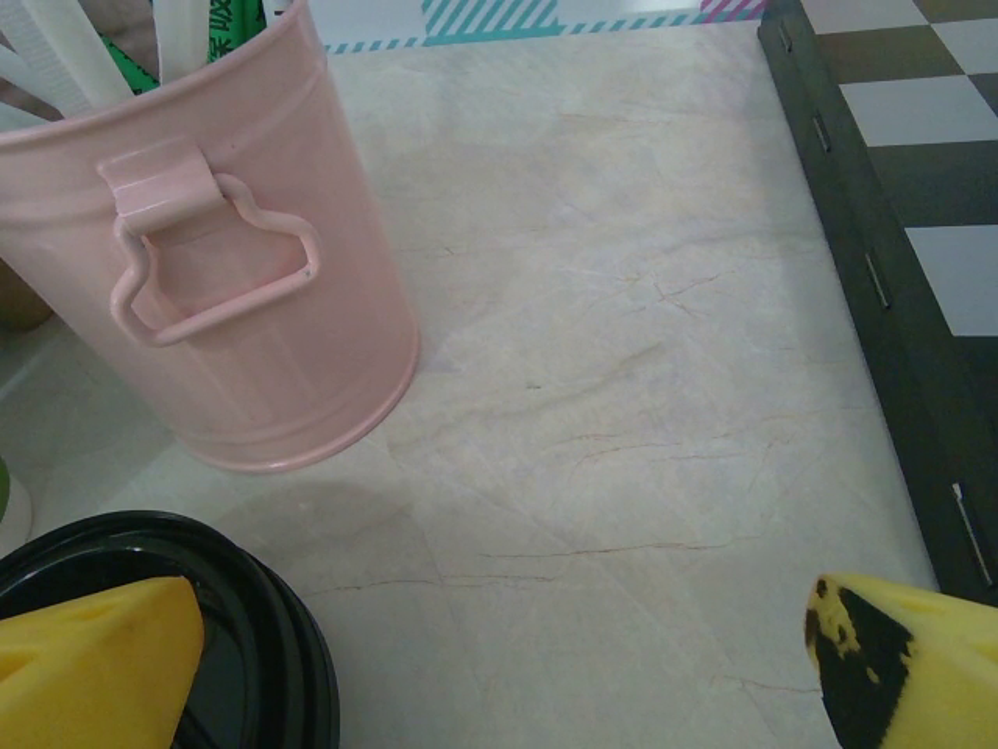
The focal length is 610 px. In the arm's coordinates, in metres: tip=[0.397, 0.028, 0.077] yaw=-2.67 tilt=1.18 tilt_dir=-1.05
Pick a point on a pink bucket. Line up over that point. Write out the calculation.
Pink bucket: at (195, 225)
Where the gripper would land: (532, 710)
Gap right in the picture ~ -0.059 m
Gap up in the picture ~ 0.072 m
Picture right, in the arm's axes = (cos(yaw), sin(yaw)) = (cos(-2.67), sin(-2.67)) = (-0.891, -0.454)
Picture up, in the arm's axes = (-sin(yaw), cos(yaw)) = (0.454, -0.891)
Move = gap right * picture right + gap up * picture up = -0.059 * (-0.891, -0.454) + 0.072 * (0.454, -0.891) = (0.085, -0.037) m
New position = tip + move = (0.397, 0.028) + (0.085, -0.037) = (0.482, -0.009) m
Length of the move = sqrt(0.085**2 + (-0.037)**2) = 0.093 m
Lined up to begin with (within 0.02 m)? 0.093 >= 0.02, so no
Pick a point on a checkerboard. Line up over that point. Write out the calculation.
Checkerboard: at (913, 63)
Where the gripper would land: (532, 710)
Gap right in the picture ~ 0.149 m
Gap up in the picture ~ 0.192 m
Picture right, in the arm's axes = (cos(yaw), sin(yaw)) = (cos(-2.67), sin(-2.67)) = (-0.891, -0.454)
Picture up, in the arm's axes = (-sin(yaw), cos(yaw)) = (0.454, -0.891)
Move = gap right * picture right + gap up * picture up = 0.149 * (-0.891, -0.454) + 0.192 * (0.454, -0.891) = (-0.046, -0.239) m
New position = tip + move = (0.397, 0.028) + (-0.046, -0.239) = (0.351, -0.211) m
Length of the move = sqrt((-0.046)**2 + (-0.239)**2) = 0.243 m
Lined up to begin with (within 0.02 m)? 0.243 >= 0.02, so no
